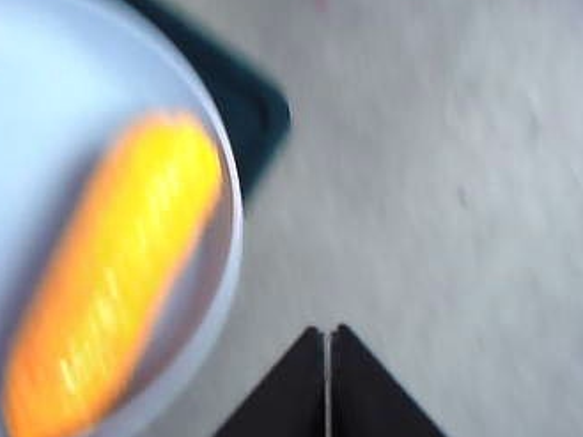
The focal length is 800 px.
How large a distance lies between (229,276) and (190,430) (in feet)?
0.218

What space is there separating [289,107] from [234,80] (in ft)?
0.102

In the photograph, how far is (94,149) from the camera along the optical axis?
0.366m

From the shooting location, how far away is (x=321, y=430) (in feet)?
0.359

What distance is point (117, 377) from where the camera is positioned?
0.316 meters

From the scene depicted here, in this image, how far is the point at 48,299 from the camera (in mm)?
313

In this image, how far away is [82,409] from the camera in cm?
30.5

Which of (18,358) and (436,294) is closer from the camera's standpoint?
(18,358)

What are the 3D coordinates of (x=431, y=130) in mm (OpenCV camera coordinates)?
(78, -50, 445)

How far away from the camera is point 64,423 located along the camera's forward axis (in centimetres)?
30.2

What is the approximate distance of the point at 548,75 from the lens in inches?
19.29

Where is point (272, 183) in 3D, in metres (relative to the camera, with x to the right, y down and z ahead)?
(-0.010, -0.018, 0.400)

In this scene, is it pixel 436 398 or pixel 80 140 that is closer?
pixel 80 140

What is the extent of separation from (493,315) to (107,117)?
0.722ft

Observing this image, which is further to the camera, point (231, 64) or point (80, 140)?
point (231, 64)

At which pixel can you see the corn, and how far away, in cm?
(112, 278), 31.0 cm

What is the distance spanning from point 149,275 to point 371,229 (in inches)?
5.29

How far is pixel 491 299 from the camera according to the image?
42.5 centimetres
